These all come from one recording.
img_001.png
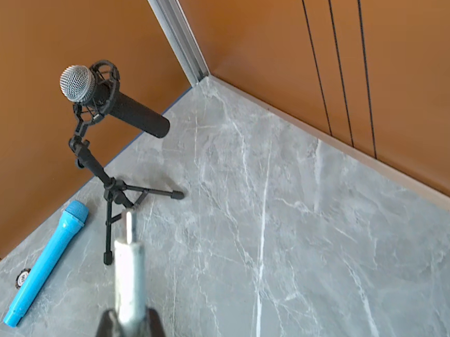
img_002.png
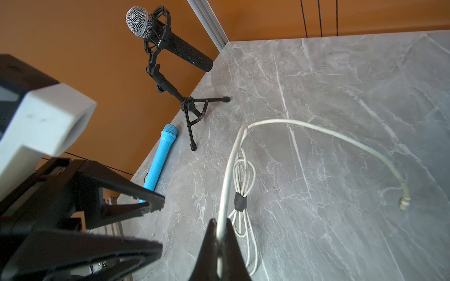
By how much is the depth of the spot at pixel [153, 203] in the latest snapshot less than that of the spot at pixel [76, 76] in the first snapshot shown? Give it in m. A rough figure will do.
0.29m.

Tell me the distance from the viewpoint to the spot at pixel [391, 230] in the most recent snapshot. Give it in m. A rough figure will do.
Roughly 0.19m.

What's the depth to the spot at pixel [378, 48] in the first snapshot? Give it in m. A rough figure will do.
Roughly 0.44m.

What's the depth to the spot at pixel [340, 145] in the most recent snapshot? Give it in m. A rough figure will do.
Roughly 0.26m.

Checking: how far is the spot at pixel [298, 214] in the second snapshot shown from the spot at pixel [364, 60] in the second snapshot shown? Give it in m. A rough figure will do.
Roughly 0.30m.

